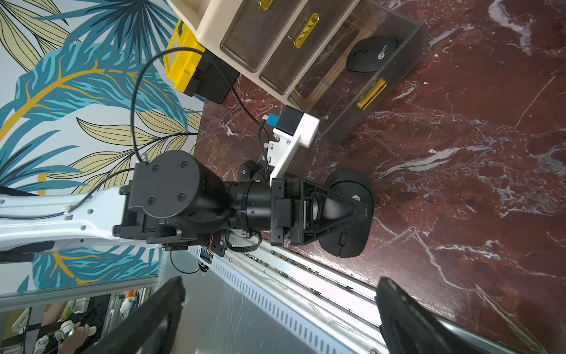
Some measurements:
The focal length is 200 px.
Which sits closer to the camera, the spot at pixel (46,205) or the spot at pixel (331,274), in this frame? The spot at pixel (46,205)
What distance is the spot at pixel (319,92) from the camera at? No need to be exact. About 17 in
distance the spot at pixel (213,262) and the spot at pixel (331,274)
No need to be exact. About 14 in
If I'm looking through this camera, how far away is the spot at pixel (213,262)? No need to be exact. About 23 in
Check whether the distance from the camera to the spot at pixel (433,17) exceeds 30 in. No
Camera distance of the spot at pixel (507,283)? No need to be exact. About 9 in
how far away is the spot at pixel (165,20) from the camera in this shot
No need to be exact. About 29 in
